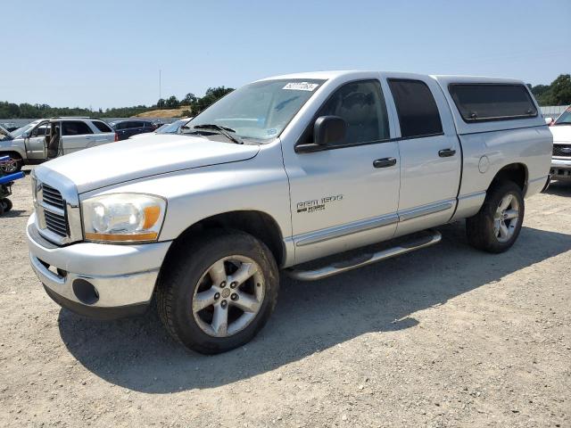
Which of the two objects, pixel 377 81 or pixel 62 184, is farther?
pixel 377 81

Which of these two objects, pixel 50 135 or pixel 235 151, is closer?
pixel 235 151

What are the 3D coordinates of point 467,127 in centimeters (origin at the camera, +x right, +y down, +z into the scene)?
(183, -86, 478)

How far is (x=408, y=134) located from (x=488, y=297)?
63.4 inches

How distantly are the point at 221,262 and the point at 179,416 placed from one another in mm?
967

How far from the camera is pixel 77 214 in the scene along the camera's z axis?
2.87 metres

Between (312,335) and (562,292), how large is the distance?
2432 mm

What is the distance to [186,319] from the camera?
3.04 m

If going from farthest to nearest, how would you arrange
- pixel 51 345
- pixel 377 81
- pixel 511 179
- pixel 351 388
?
1. pixel 511 179
2. pixel 377 81
3. pixel 51 345
4. pixel 351 388

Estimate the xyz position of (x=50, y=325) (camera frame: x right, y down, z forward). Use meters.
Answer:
(-1.83, 0.87, 3.71)

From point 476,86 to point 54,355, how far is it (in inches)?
185

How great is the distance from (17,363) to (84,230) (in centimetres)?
111

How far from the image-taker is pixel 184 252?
305cm

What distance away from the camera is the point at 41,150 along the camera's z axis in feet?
49.4

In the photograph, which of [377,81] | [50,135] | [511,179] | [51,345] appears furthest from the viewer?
[50,135]

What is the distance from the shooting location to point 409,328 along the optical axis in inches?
143

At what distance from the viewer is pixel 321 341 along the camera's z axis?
3.43 m

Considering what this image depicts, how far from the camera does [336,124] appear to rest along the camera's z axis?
3.47m

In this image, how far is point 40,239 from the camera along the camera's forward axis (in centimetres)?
328

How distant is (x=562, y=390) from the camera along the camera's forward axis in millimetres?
2846

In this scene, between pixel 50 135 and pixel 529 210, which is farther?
pixel 50 135

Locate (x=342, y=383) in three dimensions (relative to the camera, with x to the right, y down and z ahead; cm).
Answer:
(35, 104, 291)

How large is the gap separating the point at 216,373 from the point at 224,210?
1043mm
